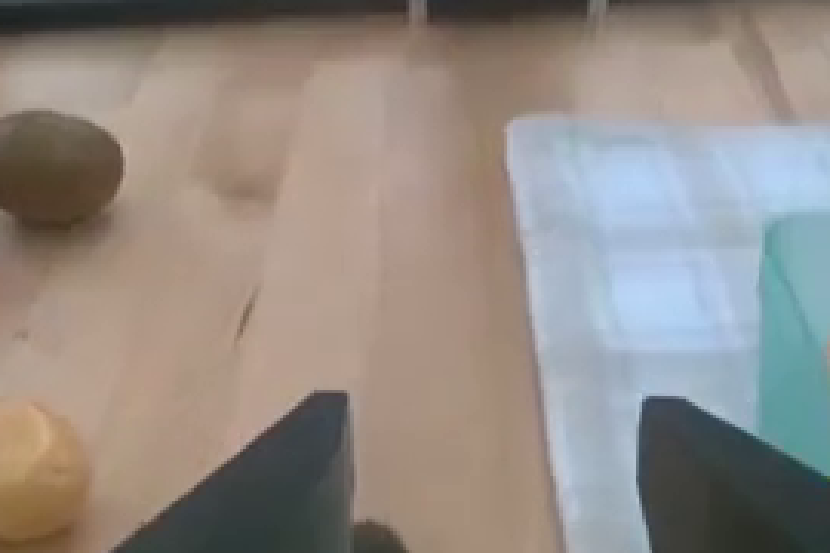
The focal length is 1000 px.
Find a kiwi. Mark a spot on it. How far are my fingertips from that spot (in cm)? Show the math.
Where the fingertips would meet: at (507, 452), depth ≈ 10.9 cm
Kiwi: at (41, 155), depth ≈ 42.8 cm
Forward = object depth - fingertip depth = 42.8 - 10.9 = 31.9 cm
Right of the fingertips ≈ -17.0 cm
Down from the fingertips ≈ -7.4 cm
Total distance = √(forward² + right² + down²) = √(31.9² + (-17.0)² + (-7.4)²) = 36.9 cm
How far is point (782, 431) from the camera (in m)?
0.297
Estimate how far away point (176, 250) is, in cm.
43.3
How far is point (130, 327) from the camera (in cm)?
39.4
